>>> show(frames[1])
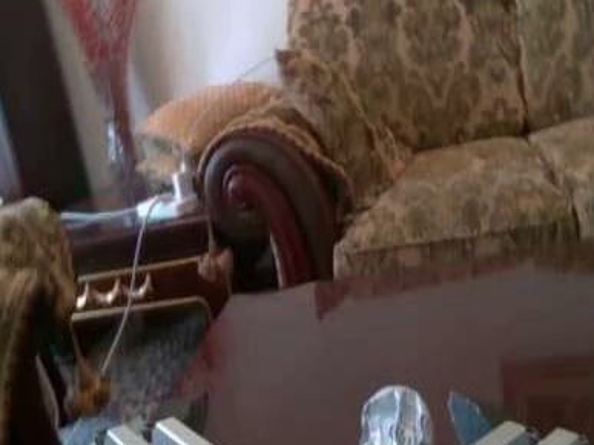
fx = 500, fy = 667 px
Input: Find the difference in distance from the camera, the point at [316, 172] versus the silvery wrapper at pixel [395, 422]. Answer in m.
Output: about 0.86 meters
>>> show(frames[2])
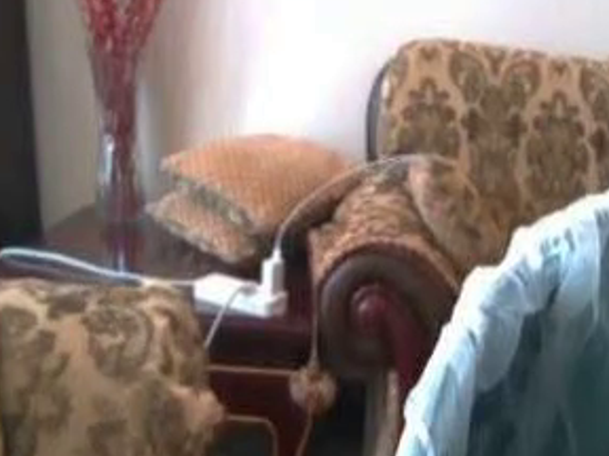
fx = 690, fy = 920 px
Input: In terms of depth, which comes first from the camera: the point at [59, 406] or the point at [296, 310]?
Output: the point at [59, 406]
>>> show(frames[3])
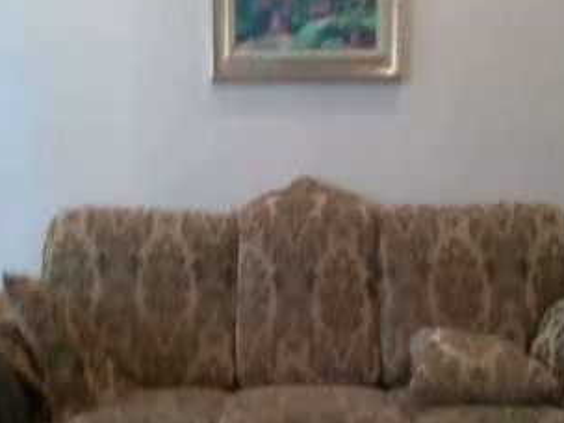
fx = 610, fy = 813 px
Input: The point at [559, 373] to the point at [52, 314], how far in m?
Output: about 1.60 meters
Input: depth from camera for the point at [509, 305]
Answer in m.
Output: about 2.18 meters
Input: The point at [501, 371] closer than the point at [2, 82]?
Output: yes
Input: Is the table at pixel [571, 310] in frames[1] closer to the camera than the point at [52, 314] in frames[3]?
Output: yes
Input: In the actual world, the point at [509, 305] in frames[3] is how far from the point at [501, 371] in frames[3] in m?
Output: about 0.46 meters
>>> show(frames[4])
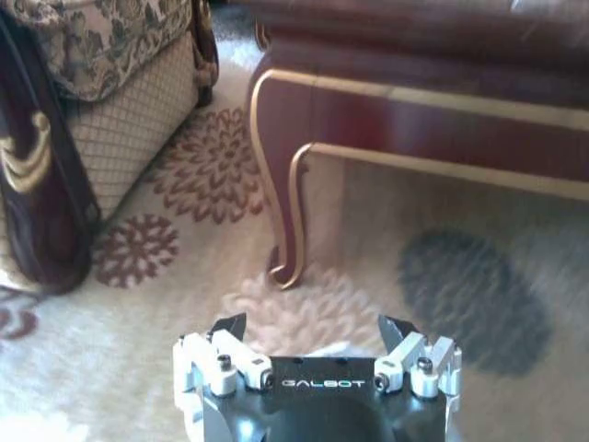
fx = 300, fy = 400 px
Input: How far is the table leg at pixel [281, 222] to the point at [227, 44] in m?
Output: about 1.41 meters
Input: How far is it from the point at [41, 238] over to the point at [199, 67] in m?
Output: about 0.75 meters
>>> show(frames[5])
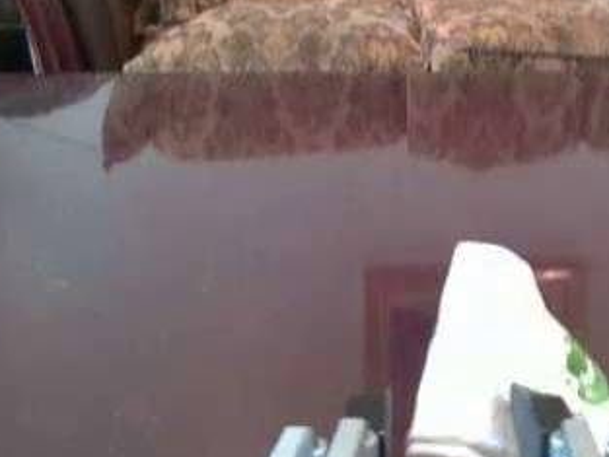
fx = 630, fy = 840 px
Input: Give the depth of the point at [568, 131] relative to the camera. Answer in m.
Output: about 0.55 meters
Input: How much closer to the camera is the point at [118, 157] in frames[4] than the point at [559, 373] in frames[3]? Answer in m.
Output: 1.08 meters
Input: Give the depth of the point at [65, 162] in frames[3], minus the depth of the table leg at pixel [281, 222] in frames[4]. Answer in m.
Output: 1.96 meters
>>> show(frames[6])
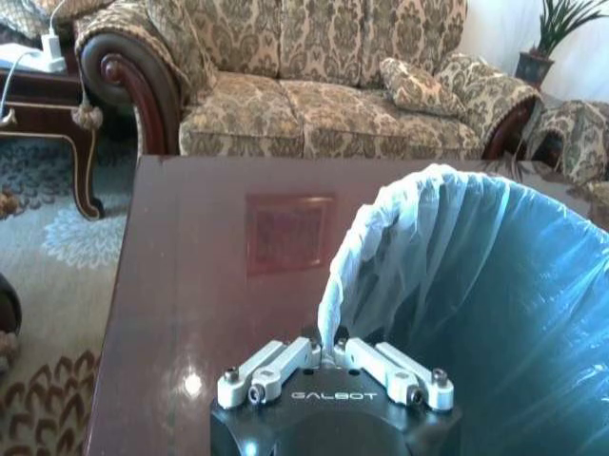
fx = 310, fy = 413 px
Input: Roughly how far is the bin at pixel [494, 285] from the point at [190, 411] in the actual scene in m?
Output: about 0.40 meters
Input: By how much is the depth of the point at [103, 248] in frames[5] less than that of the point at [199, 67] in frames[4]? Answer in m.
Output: 0.75 meters
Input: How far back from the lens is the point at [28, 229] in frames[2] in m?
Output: about 2.30 meters
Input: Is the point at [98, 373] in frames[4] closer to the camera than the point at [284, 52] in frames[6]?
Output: yes
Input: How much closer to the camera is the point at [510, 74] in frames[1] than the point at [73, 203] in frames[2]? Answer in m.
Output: 0.83 meters
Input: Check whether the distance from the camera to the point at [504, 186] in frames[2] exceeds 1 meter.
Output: yes
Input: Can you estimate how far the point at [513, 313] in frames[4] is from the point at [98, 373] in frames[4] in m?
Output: about 0.95 meters
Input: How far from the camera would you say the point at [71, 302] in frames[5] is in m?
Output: about 0.37 meters
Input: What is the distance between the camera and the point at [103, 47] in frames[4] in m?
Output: about 0.65 meters
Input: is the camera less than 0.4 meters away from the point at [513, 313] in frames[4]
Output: no
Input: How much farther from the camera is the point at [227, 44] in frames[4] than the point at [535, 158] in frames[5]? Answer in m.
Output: 1.25 meters
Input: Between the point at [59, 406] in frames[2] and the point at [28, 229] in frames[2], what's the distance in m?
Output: about 1.52 meters
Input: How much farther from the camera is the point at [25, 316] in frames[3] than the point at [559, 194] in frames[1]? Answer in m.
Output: 0.74 meters
